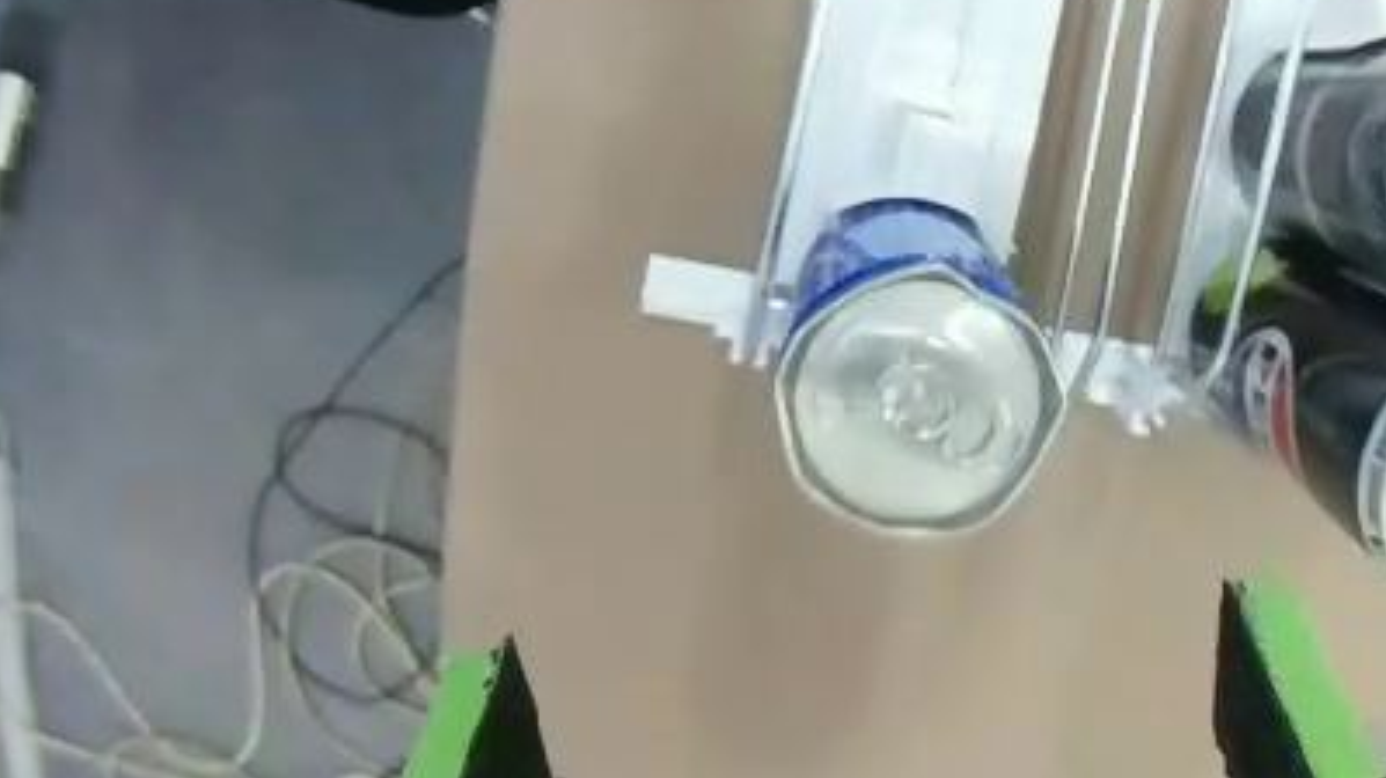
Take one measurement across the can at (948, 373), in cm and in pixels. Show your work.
Real size: about 5.1 cm
Edges: (791, 338), (1062, 400)
Size in pixels = sqrt((1062 - 791)^2 + (400 - 338)^2) = 278 px
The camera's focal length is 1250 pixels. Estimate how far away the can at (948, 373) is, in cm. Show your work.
Depth = focal length * real size / size in pixels = 1250 * 5.1 / 278 = 22.9 cm
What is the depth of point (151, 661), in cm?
135.9
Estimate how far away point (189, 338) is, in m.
1.297
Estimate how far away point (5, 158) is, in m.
1.157
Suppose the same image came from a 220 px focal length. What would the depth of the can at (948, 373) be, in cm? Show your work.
Depth = focal length * real size / size in pixels = 220 * 5.1 / 278 = 4.0 cm
